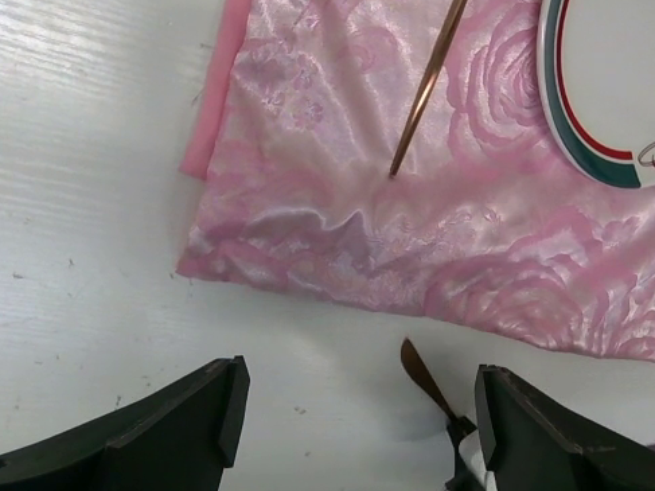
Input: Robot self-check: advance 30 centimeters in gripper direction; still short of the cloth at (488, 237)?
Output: no
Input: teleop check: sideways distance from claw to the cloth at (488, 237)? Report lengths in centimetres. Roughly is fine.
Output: right: 8
